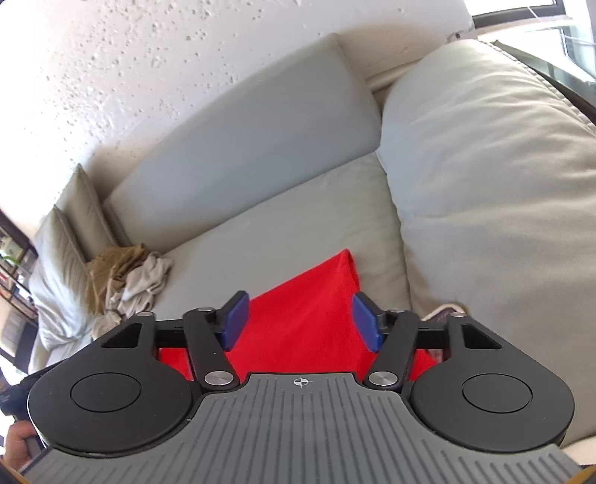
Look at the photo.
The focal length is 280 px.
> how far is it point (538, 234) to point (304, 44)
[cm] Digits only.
59.2
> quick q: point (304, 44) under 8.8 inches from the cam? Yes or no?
no
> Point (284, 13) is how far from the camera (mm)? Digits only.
467
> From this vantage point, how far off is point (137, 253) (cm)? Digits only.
73.5
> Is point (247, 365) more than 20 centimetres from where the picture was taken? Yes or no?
yes
